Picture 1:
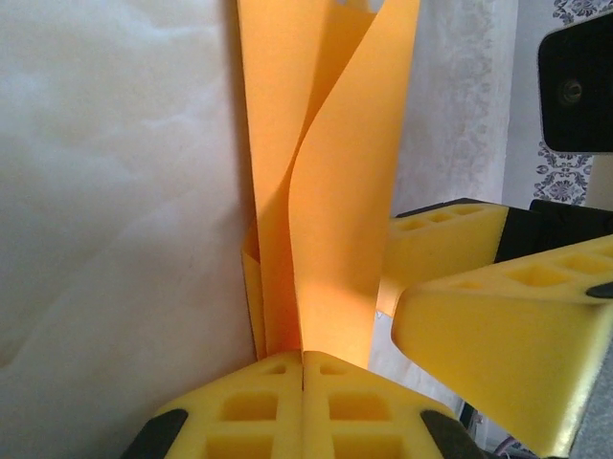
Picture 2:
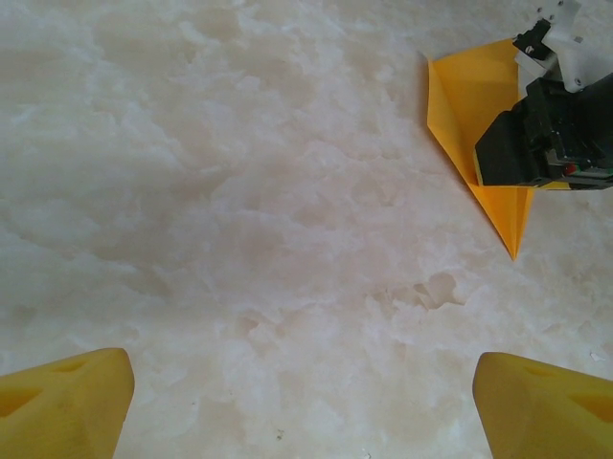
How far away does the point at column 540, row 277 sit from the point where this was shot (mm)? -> approximately 328 mm
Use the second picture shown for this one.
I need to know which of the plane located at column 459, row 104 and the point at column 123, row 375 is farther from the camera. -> the plane located at column 459, row 104
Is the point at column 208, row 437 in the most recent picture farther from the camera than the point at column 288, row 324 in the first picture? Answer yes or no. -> yes
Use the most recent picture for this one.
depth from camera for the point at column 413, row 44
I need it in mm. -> approximately 379 mm
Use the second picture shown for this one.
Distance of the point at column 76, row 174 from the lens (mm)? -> approximately 232 mm
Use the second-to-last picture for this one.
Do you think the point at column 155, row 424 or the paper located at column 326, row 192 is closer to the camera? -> the point at column 155, row 424
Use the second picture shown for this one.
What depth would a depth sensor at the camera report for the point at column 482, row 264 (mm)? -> approximately 311 mm
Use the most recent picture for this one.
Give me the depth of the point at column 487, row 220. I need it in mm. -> approximately 330 mm
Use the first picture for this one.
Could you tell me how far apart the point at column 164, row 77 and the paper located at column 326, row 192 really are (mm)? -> approximately 45 mm
